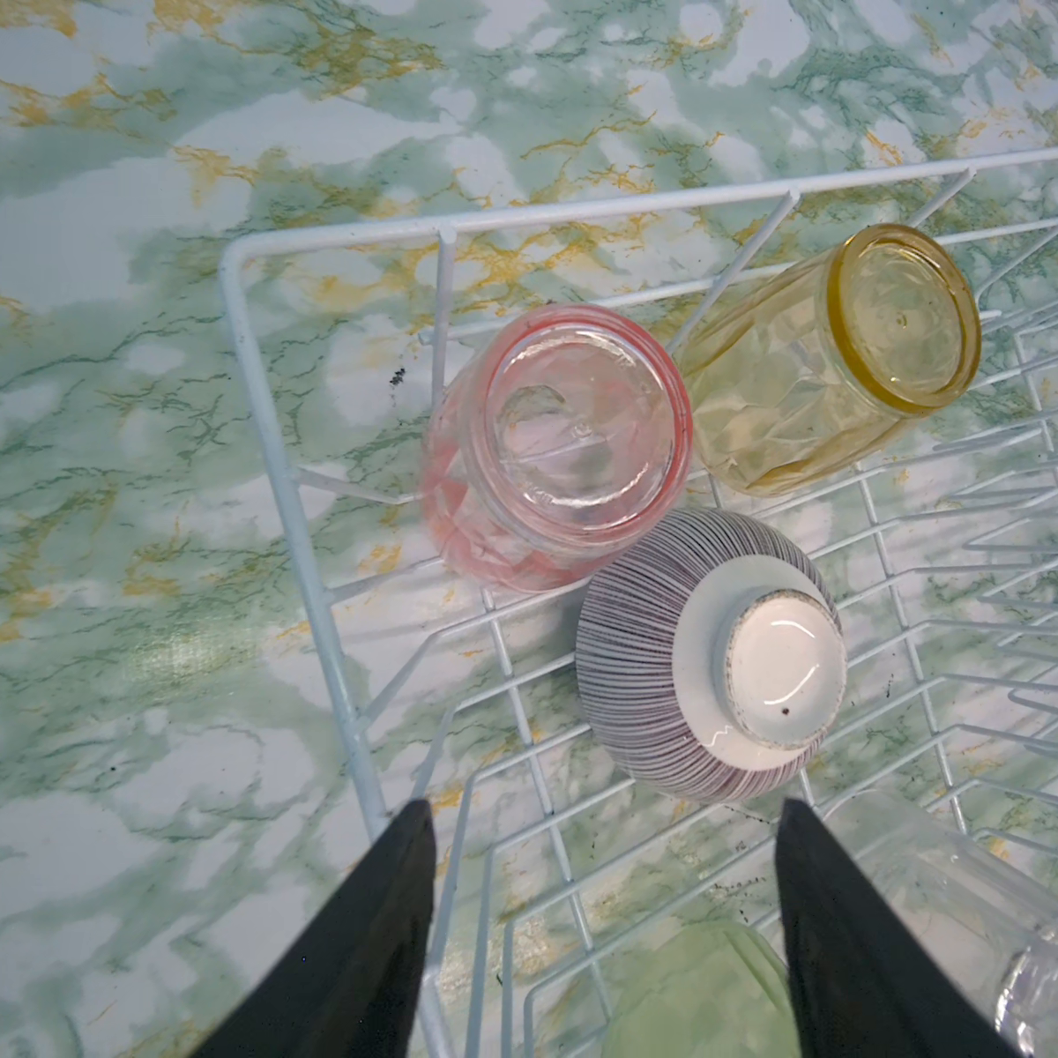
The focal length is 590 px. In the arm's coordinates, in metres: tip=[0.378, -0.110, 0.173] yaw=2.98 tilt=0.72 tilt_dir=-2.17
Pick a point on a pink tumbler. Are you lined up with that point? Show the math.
Pink tumbler: at (571, 439)
Spot straight below the gripper: (467, 697)
Error right in the picture ≈ 0.010 m
Error up in the picture ≈ 0.073 m
Picture right, in the arm's axes = (cos(yaw), sin(yaw)) = (cos(2.98), sin(2.98)) = (-0.987, 0.161)
Picture up, in the arm's axes = (-sin(yaw), cos(yaw)) = (-0.161, -0.987)
Move = error right × picture right + error up × picture up = 0.010 × (-0.987, 0.161) + 0.073 × (-0.161, -0.987) = (-0.022, -0.070) m
New position = tip + move = (0.378, -0.110) + (-0.022, -0.070) = (0.356, -0.180) m
Length of the move = √((-0.022)² + (-0.070)²) = 0.073 m
Lined up (within 0.02 m)? 0.073 ≥ 0.02, so no
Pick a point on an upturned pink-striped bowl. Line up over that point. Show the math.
Upturned pink-striped bowl: at (710, 651)
Spot straight below the gripper: (467, 697)
Error right in the picture ≈ 0.072 m
Error up in the picture ≈ 0.018 m
Picture right, in the arm's axes = (cos(yaw), sin(yaw)) = (cos(2.98), sin(2.98)) = (-0.987, 0.161)
Picture up, in the arm's axes = (-sin(yaw), cos(yaw)) = (-0.161, -0.987)
Move = error right × picture right + error up × picture up = 0.072 × (-0.987, 0.161) + 0.018 × (-0.161, -0.987) = (-0.074, -0.006) m
New position = tip + move = (0.378, -0.110) + (-0.074, -0.006) = (0.304, -0.116) m
Length of the move = √((-0.074)² + (-0.006)²) = 0.074 m
Lined up already (within 0.02 m)? 0.074 ≥ 0.02, so no
